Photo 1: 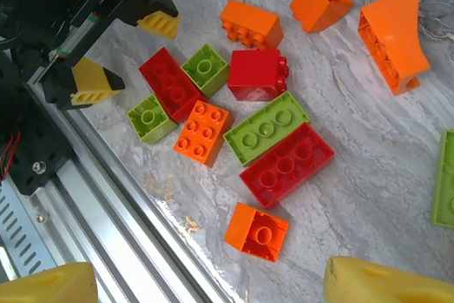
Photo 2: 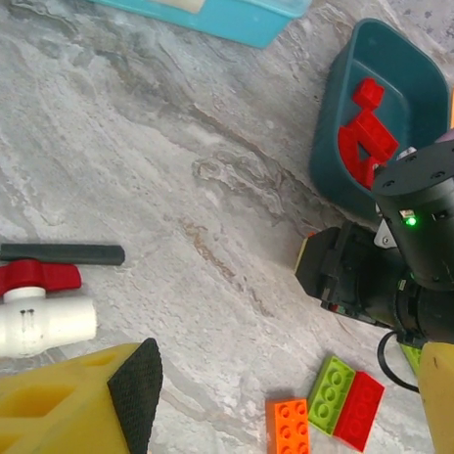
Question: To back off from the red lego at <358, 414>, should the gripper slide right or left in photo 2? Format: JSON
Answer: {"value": "left"}

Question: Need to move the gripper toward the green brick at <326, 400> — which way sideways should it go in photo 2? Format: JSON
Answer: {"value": "right"}

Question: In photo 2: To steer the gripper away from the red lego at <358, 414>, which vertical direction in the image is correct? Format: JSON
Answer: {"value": "up"}

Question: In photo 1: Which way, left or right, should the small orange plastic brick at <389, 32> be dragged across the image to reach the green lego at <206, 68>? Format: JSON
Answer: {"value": "left"}

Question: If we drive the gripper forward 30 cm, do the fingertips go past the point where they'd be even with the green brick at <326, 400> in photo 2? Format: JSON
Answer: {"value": true}

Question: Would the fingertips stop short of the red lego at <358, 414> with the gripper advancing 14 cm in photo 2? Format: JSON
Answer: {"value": true}

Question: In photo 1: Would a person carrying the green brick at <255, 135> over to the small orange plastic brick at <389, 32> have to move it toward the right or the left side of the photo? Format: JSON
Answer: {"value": "right"}

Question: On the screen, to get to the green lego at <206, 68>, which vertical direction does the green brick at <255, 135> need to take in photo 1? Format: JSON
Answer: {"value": "up"}

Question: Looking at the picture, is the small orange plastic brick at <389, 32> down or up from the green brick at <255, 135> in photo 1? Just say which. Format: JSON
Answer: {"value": "up"}

